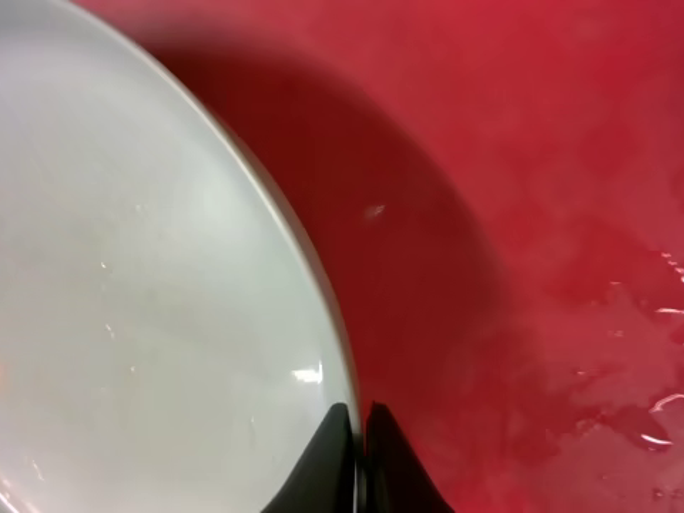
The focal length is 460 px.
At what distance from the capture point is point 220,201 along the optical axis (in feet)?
0.309

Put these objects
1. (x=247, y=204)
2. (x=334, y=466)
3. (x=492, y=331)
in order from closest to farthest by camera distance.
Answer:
(x=334, y=466)
(x=247, y=204)
(x=492, y=331)

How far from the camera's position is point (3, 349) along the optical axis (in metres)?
0.128

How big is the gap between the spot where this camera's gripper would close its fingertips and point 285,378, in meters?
0.018

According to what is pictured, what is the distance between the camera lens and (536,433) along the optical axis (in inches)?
4.82

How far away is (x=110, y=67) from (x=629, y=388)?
14.0 centimetres

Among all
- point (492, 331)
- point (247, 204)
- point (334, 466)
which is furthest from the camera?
point (492, 331)

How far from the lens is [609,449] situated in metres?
0.119

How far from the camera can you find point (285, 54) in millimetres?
113

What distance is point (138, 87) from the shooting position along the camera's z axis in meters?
0.093

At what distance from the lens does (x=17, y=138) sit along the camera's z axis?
4.24 inches

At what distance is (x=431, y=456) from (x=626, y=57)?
11.2 cm

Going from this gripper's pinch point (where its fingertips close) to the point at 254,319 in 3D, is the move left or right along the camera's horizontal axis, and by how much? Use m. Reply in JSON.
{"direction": "left", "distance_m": 0.022}

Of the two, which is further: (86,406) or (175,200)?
(86,406)

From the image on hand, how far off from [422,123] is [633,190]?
5.1 centimetres

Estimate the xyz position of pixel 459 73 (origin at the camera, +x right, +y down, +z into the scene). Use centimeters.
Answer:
(2.7, -4.2, 10.5)

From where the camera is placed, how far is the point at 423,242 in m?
0.117

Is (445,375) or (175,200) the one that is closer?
(175,200)

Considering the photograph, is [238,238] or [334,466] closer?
[334,466]

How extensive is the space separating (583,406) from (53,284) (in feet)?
0.453

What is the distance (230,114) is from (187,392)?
0.229 feet

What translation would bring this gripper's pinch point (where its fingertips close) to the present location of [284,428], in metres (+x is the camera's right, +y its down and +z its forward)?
(-0.016, 0.004, 0.008)

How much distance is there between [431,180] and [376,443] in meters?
0.064

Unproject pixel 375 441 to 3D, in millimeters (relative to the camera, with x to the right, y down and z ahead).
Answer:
(6, 30, 75)

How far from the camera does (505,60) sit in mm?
103

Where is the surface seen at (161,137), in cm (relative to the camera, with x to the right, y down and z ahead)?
(-3.6, -2.4, 9.5)

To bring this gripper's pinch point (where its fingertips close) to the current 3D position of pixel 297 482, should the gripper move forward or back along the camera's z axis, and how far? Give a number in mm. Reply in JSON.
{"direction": "back", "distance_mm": 32}
